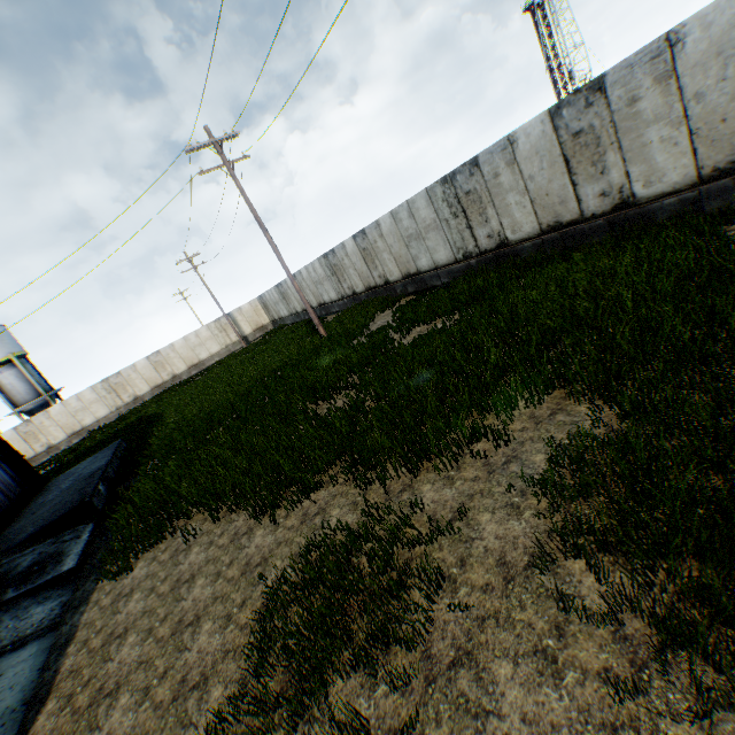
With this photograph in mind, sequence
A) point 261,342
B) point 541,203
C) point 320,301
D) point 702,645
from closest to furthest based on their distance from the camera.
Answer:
point 702,645 → point 541,203 → point 320,301 → point 261,342

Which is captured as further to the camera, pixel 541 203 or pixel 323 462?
pixel 541 203

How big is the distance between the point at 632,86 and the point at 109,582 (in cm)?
1420

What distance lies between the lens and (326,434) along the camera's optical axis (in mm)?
7148

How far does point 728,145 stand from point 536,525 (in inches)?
342

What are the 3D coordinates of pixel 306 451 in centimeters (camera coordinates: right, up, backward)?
(-114, -156, -679)

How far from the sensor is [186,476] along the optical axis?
8766 millimetres

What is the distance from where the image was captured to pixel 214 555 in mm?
5805

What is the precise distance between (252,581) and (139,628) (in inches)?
72.6

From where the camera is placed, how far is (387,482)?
208 inches

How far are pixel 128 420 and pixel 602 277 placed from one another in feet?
97.0

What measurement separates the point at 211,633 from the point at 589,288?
7826mm

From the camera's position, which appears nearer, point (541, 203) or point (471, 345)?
point (471, 345)

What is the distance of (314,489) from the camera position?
5.96 meters

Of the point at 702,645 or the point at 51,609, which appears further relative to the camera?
the point at 51,609

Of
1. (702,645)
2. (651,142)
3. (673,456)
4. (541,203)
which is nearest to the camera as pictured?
(702,645)

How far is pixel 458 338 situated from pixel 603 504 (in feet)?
17.9

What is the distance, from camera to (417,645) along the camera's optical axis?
10.1ft

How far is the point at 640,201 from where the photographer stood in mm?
8680

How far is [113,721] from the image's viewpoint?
3.89 meters

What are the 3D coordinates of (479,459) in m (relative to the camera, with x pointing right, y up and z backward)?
(1.45, -1.20, -4.76)

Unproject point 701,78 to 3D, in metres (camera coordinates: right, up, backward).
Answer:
(6.28, 5.44, -6.92)

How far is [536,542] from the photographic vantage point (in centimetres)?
337
